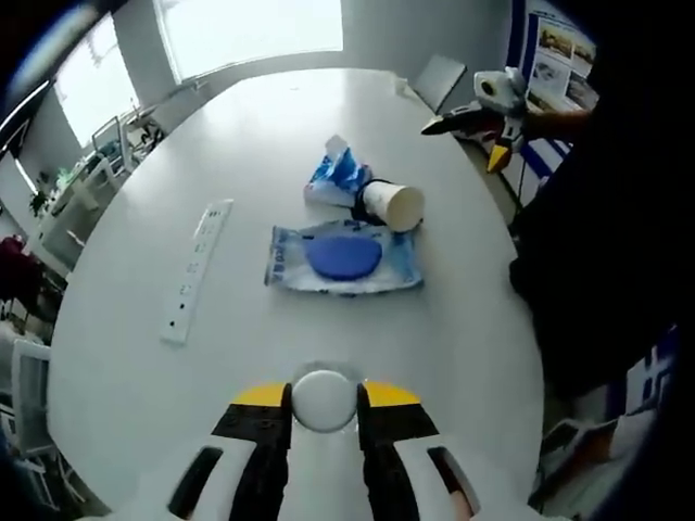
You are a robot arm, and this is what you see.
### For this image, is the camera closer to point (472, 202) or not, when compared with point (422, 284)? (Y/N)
N.

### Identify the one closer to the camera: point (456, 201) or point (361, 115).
point (456, 201)

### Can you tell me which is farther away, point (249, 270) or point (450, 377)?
point (249, 270)

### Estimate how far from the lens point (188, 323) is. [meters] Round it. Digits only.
0.33

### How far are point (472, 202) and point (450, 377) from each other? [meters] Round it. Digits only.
0.35

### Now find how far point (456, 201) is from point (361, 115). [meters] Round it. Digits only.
0.45

